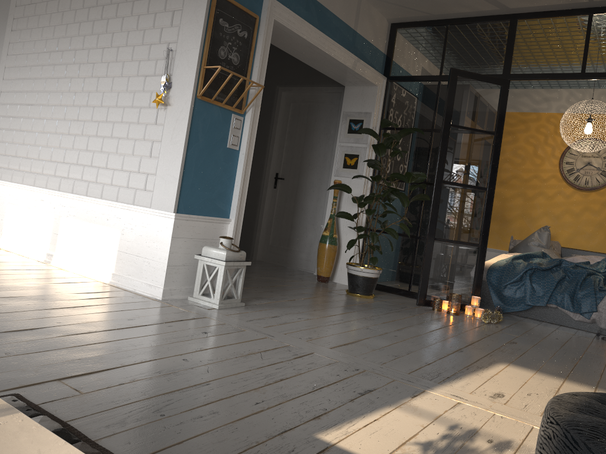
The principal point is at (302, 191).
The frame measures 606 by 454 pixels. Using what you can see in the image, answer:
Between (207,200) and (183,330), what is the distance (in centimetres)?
118

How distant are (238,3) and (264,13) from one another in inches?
11.3

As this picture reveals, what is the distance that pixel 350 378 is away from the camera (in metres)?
2.47

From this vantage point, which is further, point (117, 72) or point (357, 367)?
point (117, 72)

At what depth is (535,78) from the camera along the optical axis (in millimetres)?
5039

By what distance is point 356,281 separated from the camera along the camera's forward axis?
5.00 m

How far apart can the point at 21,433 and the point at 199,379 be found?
5.75 feet

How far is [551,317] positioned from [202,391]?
4.30 metres

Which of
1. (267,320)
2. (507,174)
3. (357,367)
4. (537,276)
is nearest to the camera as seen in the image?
(357,367)

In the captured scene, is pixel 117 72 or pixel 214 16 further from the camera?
pixel 117 72

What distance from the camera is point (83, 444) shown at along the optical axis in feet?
4.74

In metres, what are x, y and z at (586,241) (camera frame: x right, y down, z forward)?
(3.79, 0.67, 7.00)

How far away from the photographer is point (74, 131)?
14.1 ft

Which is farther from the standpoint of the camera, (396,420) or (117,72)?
(117,72)

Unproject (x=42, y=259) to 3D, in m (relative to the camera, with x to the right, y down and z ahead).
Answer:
(-2.16, 0.57, 4.34)

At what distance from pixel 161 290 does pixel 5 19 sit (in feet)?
11.5

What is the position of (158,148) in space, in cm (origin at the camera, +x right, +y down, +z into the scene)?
(-103, -31, 371)

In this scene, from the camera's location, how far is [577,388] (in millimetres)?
2896

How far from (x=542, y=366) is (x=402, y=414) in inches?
65.3

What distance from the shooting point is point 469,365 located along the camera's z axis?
3052 mm

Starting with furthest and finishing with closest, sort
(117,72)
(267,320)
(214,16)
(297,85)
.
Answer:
(297,85), (117,72), (214,16), (267,320)

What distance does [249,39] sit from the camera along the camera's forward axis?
157 inches

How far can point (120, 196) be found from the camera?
388cm
